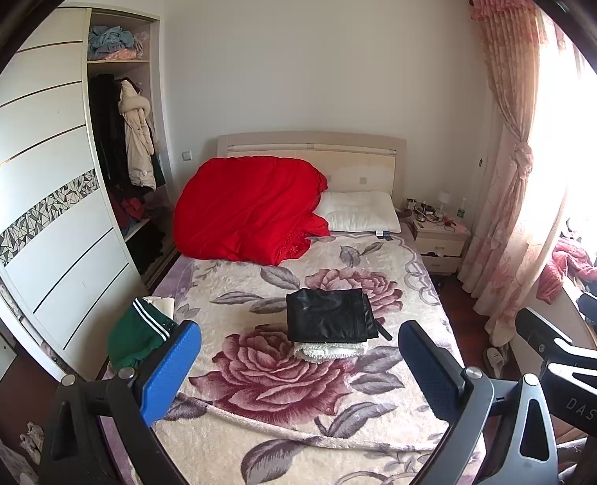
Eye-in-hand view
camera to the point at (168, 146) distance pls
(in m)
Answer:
1.736m.
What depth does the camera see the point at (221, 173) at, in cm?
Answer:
136.4cm.
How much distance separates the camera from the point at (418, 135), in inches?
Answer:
58.1in.
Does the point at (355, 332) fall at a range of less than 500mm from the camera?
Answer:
No.
